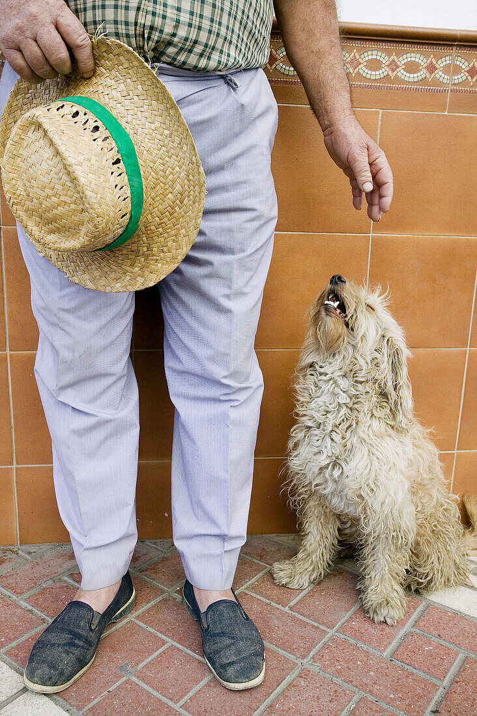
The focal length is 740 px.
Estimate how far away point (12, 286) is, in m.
1.390
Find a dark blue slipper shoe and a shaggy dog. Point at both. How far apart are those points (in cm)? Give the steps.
Dark blue slipper shoe: pixel (73, 642), depth ≈ 115.6 cm
Shaggy dog: pixel (367, 459), depth ≈ 128.4 cm
Gap in the image plane ≈ 55.4 cm
Depth gap = 128.4 − 115.6 = 12.8 cm
Straight-line distance = √(gap in the image plane² + depth gap²) = √(55.4² + 12.8²) = 56.9 cm
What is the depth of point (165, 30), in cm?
102.6
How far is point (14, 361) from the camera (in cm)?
142.4
